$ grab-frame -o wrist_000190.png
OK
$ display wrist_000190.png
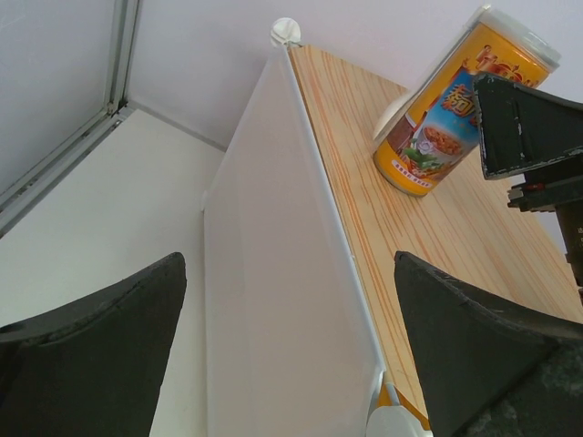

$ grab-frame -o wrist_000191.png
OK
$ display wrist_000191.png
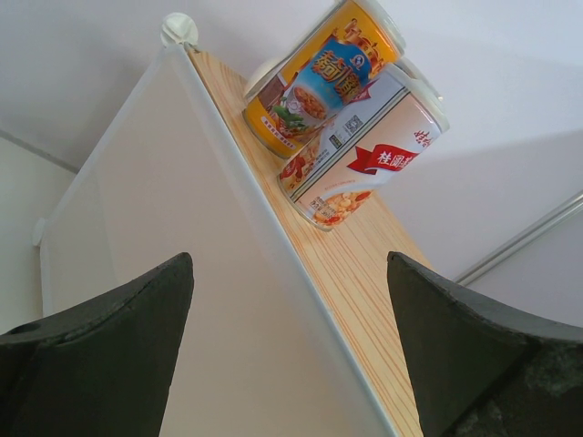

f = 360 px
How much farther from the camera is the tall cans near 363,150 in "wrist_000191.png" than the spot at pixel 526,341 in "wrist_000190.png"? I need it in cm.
18.2
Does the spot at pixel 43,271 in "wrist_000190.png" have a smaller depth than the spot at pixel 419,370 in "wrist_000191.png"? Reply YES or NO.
NO
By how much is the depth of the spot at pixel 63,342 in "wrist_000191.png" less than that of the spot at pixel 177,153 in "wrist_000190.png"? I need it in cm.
59.9
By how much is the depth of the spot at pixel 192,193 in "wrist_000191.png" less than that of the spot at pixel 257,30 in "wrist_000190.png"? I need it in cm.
32.8
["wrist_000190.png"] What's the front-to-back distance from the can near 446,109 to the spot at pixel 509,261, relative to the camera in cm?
4.8
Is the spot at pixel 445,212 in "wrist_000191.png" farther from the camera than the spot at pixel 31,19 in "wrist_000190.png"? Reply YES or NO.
YES
